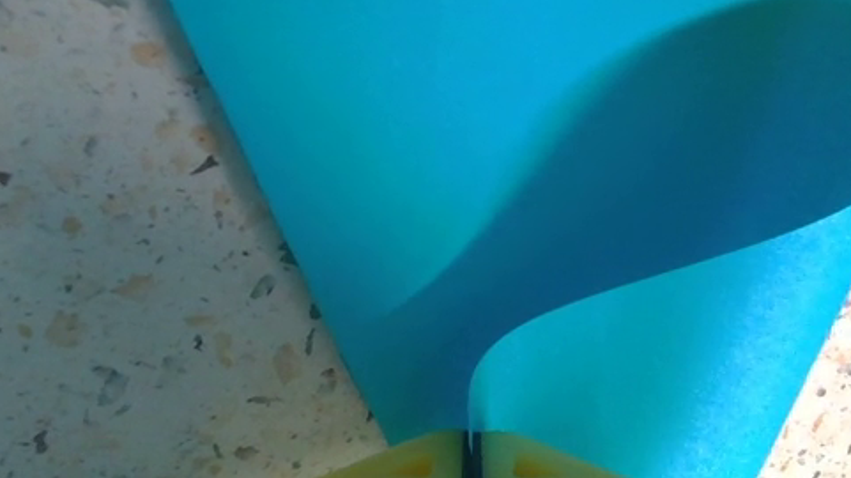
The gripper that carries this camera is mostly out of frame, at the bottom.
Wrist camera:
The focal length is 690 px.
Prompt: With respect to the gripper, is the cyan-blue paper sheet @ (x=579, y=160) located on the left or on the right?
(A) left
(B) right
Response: (B)

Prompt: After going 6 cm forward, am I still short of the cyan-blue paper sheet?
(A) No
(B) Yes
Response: (A)

